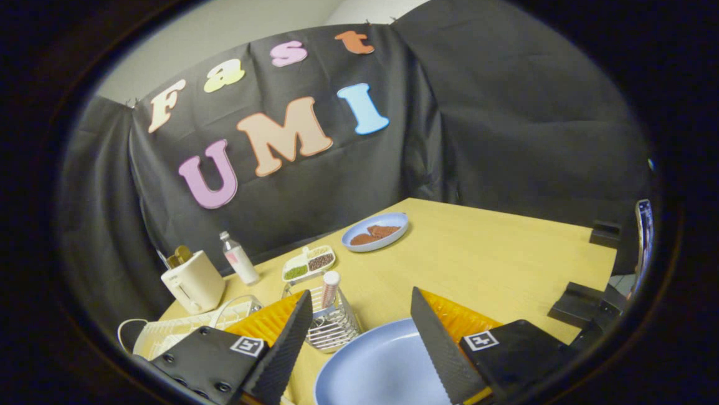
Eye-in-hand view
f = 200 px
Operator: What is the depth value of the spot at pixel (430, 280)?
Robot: The spot at pixel (430, 280) sits about 33.1 cm away.
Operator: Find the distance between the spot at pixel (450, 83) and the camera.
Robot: 79.9 cm, roughly.
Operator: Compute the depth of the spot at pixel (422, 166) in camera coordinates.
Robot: It's about 99.7 cm away.
